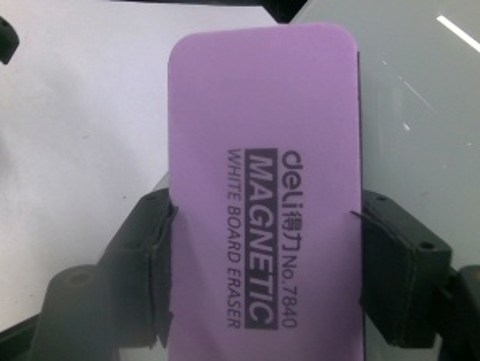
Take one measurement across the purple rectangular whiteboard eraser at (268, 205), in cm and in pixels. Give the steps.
Real size ≈ 4.1 cm
Endpoints: (176, 205), (360, 205)
Size in the image = 360 - 176 = 184 px
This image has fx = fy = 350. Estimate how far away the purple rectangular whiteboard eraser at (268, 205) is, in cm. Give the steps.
Depth = focal length * real size / size in the image = 350 * 4.1 / 184 = 7.8 cm
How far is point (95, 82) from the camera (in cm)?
30.5
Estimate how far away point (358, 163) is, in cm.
7.6
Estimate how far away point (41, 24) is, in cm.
32.3
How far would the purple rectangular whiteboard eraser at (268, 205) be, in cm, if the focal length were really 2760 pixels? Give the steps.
Depth = focal length * real size / size in the image = 2760 * 4.1 / 184 = 61.5 cm
